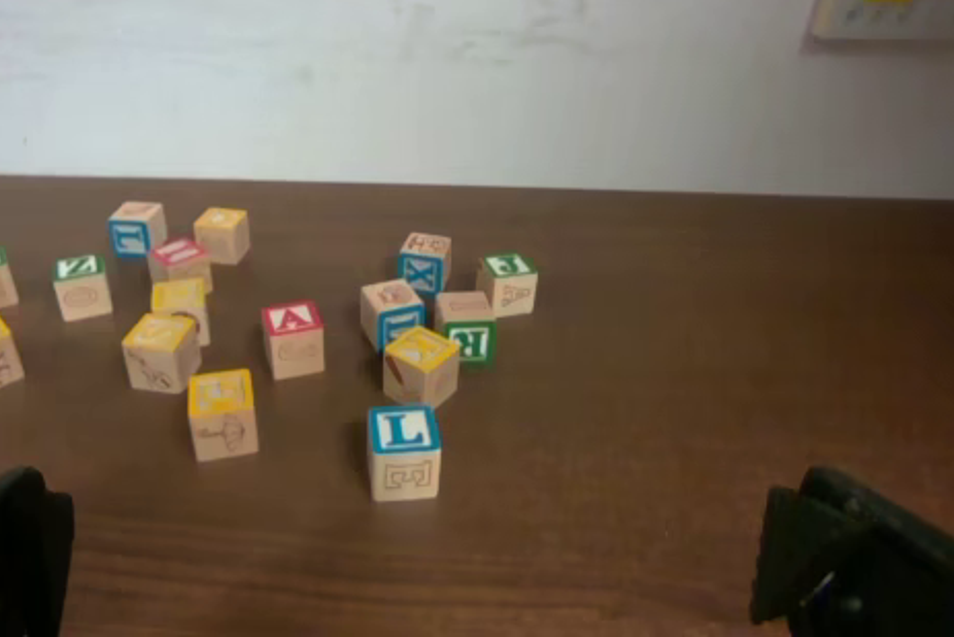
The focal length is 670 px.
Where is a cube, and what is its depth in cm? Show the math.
Pixel: (400, 427)
Edges: (402, 407), (406, 500)
Span in pixels = sqrt((406 - 402)^2 + (500 - 407)^2) = 93 px
Physical span: about 4.2 cm
Distance = focal length * physical span / span in pixels = 670 * 4.2 / 93 = 30.3 cm
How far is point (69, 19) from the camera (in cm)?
56.5
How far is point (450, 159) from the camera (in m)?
0.62
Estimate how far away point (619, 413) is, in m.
0.36
